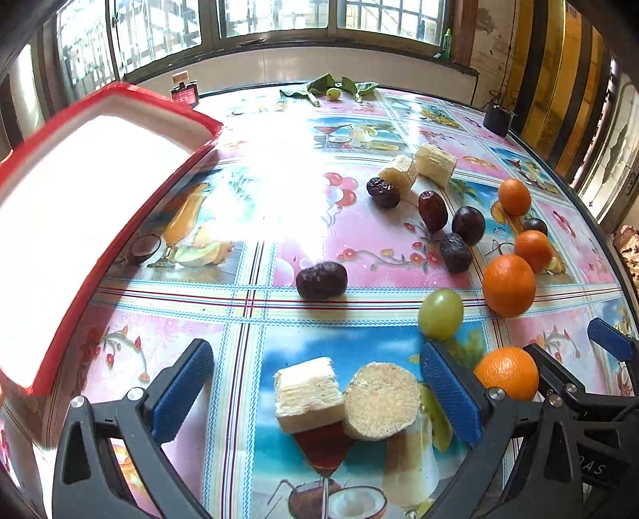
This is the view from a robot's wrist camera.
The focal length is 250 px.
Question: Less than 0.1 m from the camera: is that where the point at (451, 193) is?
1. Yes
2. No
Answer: 2

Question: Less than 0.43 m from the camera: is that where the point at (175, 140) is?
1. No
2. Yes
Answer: 2

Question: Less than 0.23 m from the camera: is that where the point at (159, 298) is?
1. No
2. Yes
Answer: 2

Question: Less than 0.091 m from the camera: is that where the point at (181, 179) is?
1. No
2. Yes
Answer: 1

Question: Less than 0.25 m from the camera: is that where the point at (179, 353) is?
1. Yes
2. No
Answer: 1

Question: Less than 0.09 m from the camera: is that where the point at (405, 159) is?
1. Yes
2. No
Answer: 2

